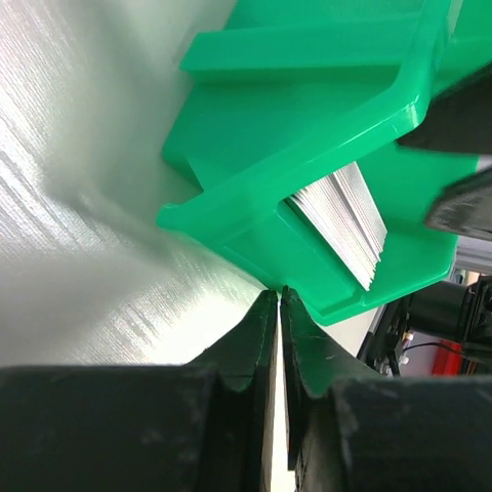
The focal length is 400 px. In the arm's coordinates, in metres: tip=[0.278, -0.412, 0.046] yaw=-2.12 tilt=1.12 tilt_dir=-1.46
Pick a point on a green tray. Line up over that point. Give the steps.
Green tray: pixel (310, 86)
Going straight down, the gripper lands at: (215, 282)
Error right in the picture ≈ -0.010 m (measured parallel to the ground, though from here the point appears right of the landing spot)
Error up in the picture ≈ 0.071 m
Picture right, in the arm's axes = (cos(yaw), sin(yaw)) = (cos(-2.12), sin(-2.12)) = (-0.522, -0.853)
Picture up, in the arm's axes = (-sin(yaw), cos(yaw)) = (0.853, -0.522)
Move = error right × picture right + error up × picture up = -0.010 × (-0.522, -0.853) + 0.071 × (0.853, -0.522) = (0.066, -0.029) m
Goal = tip + move = (0.278, -0.412) + (0.066, -0.029) = (0.344, -0.441) m
Length of the move = √(0.066² + (-0.029)²) = 0.072 m
Already lined up (within 0.02 m)? 0.072 ≥ 0.02, so no
